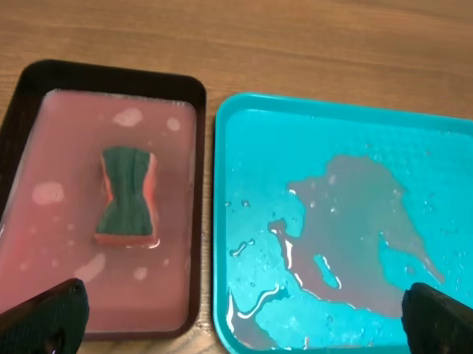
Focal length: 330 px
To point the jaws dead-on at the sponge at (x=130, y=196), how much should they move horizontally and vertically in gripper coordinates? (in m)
left by 0.107m, down by 0.072m
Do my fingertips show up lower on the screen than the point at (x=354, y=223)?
yes
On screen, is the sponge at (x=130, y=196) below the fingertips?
no
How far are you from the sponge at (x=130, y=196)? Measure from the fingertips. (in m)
0.233m
